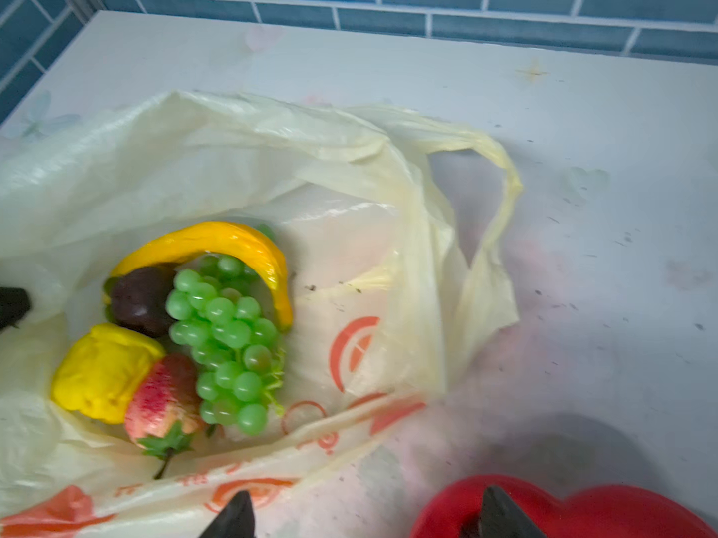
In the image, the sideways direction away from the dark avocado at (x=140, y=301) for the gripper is right.
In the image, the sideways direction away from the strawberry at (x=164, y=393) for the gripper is right.
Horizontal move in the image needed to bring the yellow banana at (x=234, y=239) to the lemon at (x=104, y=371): left.
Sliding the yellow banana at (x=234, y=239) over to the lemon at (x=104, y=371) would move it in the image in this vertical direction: down.
